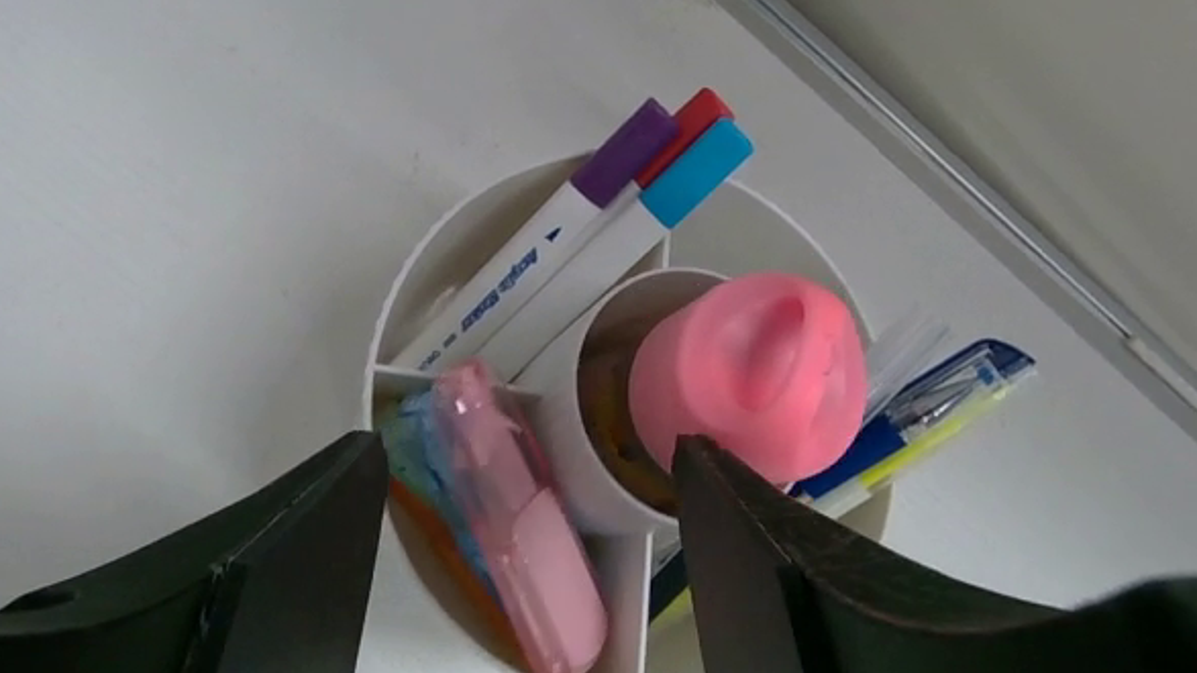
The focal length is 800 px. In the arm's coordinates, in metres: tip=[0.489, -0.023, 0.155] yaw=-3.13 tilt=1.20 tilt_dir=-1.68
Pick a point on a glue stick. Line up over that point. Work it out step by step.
Glue stick: pixel (747, 372)
Spot straight below the gripper: (486, 475)
Offset right in the image ≈ 0.037 m
Offset up in the image ≈ 0.013 m
Image right, in the arm's axes = (cos(yaw), sin(yaw)) = (cos(-3.13), sin(-3.13)) = (-1.000, -0.012)
Image up, in the arm's axes = (-sin(yaw), cos(yaw)) = (0.012, -1.000)
Move = offset right · image right + offset up · image up = 0.037 · (-1.000, -0.012) + 0.013 · (0.012, -1.000) = (-0.037, -0.013) m
Goal = tip + move = (0.489, -0.023) + (-0.037, -0.013) = (0.452, -0.036) m
Length of the move = √((-0.037)² + (-0.013)²) = 0.039 m
Lined up before the move (within 0.02 m)? 0.039 ≥ 0.02, so no
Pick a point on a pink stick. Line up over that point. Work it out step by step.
Pink stick: pixel (523, 545)
Spot straight below the gripper: (486, 475)
Offset right in the image ≈ 0.011 m
Offset up in the image ≈ -0.015 m
Image right, in the arm's axes = (cos(yaw), sin(yaw)) = (cos(-3.13), sin(-3.13)) = (-1.000, -0.012)
Image up, in the arm's axes = (-sin(yaw), cos(yaw)) = (0.012, -1.000)
Move = offset right · image right + offset up · image up = 0.011 · (-1.000, -0.012) + (-0.015) · (0.012, -1.000) = (-0.011, 0.015) m
Goal = tip + move = (0.489, -0.023) + (-0.011, 0.015) = (0.478, -0.008) m
Length of the move = √((-0.011)² + 0.015²) = 0.019 m
Lined up before the move (within 0.02 m)? 0.019 < 0.02, so yes
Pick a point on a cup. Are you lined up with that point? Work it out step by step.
Cup: pixel (435, 253)
Spot straight below the gripper: (486, 475)
Offset right in the image ≈ -0.011 m
Offset up in the image ≈ 0.060 m
Image right, in the arm's axes = (cos(yaw), sin(yaw)) = (cos(-3.13), sin(-3.13)) = (-1.000, -0.012)
Image up, in the arm's axes = (-sin(yaw), cos(yaw)) = (0.012, -1.000)
Move = offset right · image right + offset up · image up = -0.011 · (-1.000, -0.012) + 0.060 · (0.012, -1.000) = (0.012, -0.060) m
Goal = tip + move = (0.489, -0.023) + (0.012, -0.060) = (0.501, -0.083) m
Length of the move = √(0.012² + (-0.060)²) = 0.061 m
Lined up (within 0.02 m)? 0.061 ≥ 0.02, so no
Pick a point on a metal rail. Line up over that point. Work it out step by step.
Metal rail: pixel (879, 115)
Spot straight below the gripper: (486, 475)
Offset right in the image ≈ 0.213 m
Offset up in the image ≈ 0.199 m
Image right, in the arm's axes = (cos(yaw), sin(yaw)) = (cos(-3.13), sin(-3.13)) = (-1.000, -0.012)
Image up, in the arm's axes = (-sin(yaw), cos(yaw)) = (0.012, -1.000)
Move = offset right · image right + offset up · image up = 0.213 · (-1.000, -0.012) + 0.199 · (0.012, -1.000) = (-0.211, -0.202) m
Goal = tip + move = (0.489, -0.023) + (-0.211, -0.202) = (0.278, -0.225) m
Length of the move = √((-0.211)² + (-0.202)²) = 0.292 m
Lined up before the move (within 0.02 m)? 0.292 ≥ 0.02, so no
